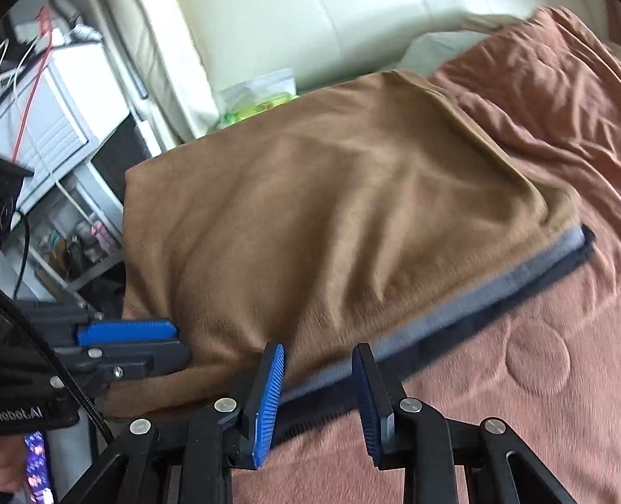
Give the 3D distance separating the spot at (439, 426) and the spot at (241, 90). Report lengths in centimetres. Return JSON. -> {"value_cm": 52.2}
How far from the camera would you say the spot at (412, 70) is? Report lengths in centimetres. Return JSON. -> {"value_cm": 41.6}
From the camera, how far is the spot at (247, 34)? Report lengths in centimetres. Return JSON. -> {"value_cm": 38.4}
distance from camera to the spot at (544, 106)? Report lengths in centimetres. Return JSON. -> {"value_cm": 24.0}
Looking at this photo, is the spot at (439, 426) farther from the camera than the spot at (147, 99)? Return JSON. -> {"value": false}
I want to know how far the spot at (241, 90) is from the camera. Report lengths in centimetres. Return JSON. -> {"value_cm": 44.5}
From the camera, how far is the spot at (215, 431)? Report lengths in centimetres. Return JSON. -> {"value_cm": 6.1}
